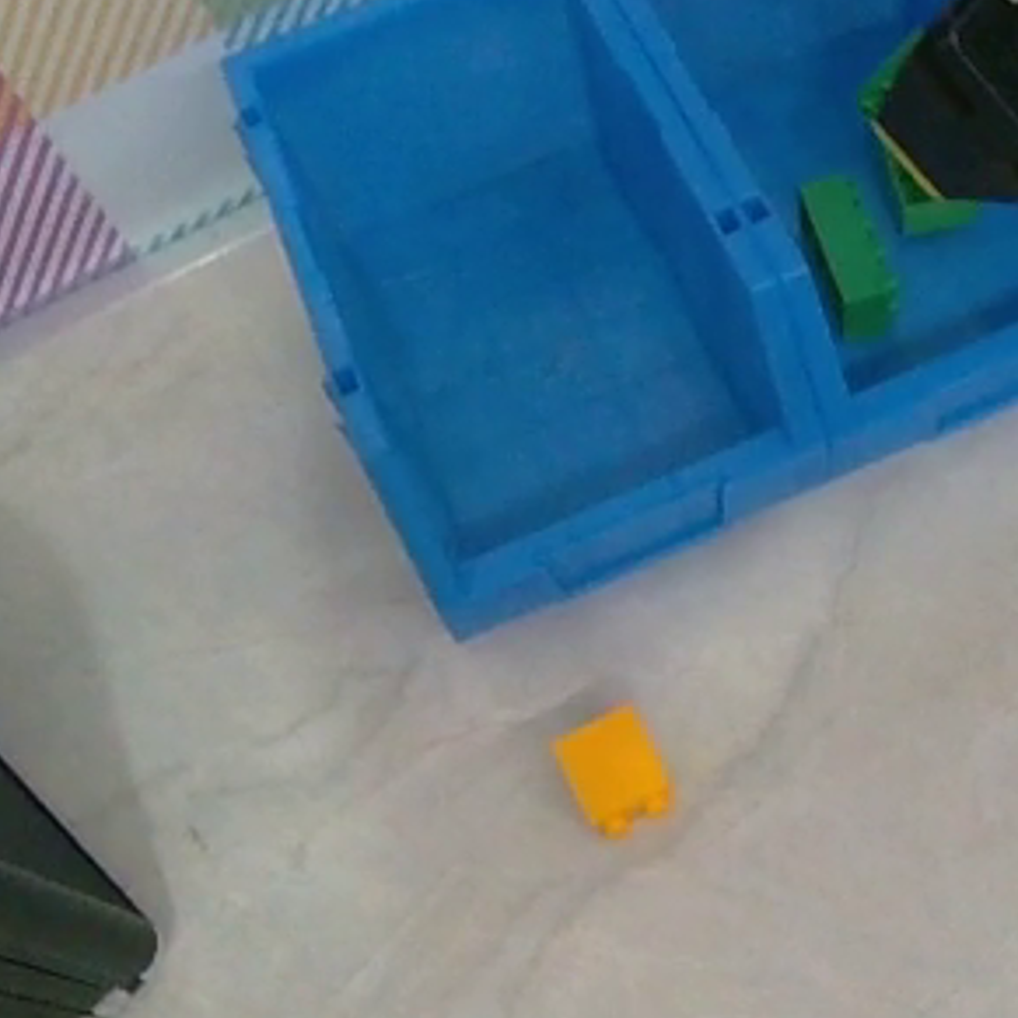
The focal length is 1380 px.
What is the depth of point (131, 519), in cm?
58.6
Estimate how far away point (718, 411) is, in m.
0.566
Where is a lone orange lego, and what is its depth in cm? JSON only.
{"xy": [613, 767], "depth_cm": 48.1}
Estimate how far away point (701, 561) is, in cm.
54.1
